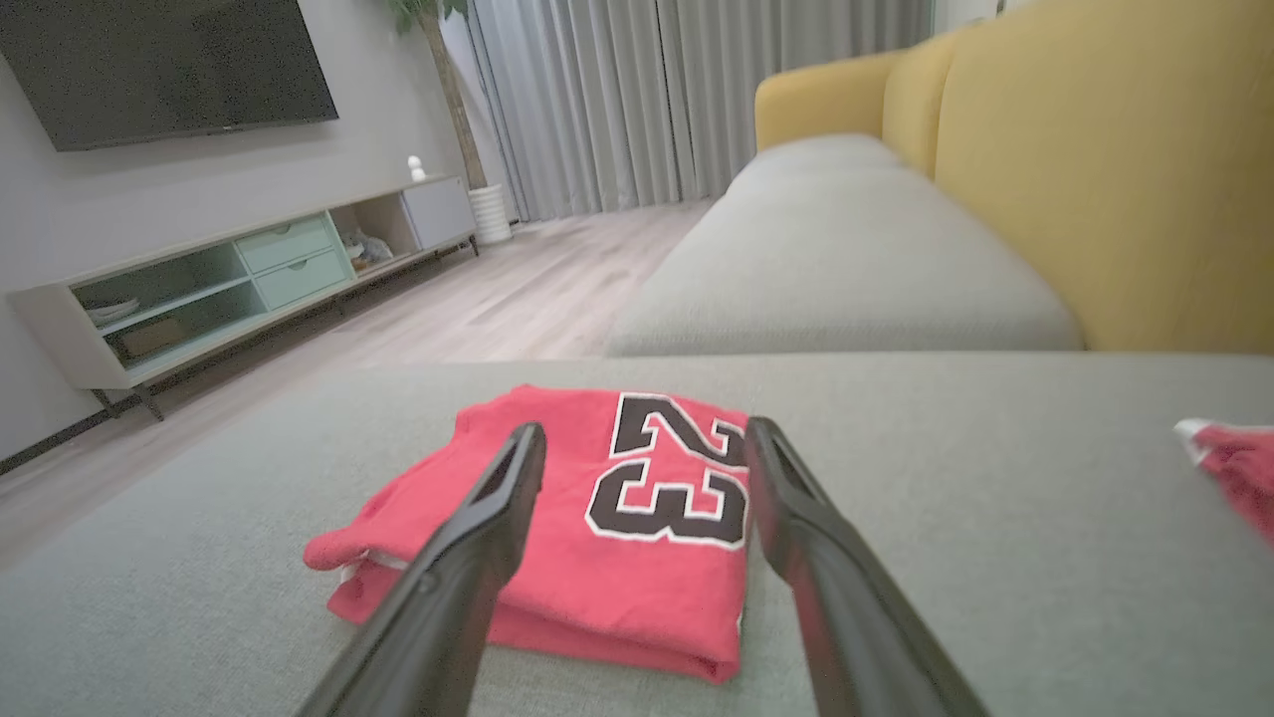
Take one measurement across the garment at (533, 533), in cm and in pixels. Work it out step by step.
Real size ≈ 14.5 cm
Edge pixels: (515, 646), (558, 390)
Size in pixels = √((558 − 515)² + (646 − 390)²) = 260 px
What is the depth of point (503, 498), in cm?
8.4
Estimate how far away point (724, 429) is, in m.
0.28
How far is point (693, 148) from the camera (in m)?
3.37
